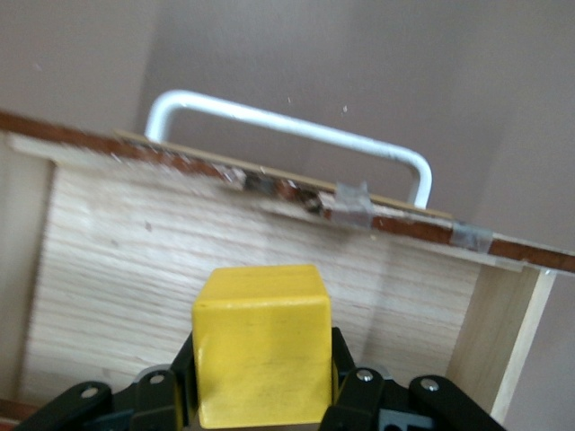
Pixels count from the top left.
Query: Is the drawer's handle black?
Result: No, the drawer's handle is white.
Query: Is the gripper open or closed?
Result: Closed around a block
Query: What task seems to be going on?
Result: The gripper seems to be putting a block into an open drawer or taking it out.
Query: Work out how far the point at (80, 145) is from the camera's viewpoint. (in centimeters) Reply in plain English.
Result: The camera is 15.7 cm from the point at (80, 145).
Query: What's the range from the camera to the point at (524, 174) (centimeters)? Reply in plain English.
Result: Roughly 35.6 cm.
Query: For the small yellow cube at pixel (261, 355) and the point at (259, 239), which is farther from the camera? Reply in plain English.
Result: It's the point at (259, 239).
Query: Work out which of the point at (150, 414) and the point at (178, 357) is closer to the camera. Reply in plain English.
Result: The point at (150, 414) is nearer.
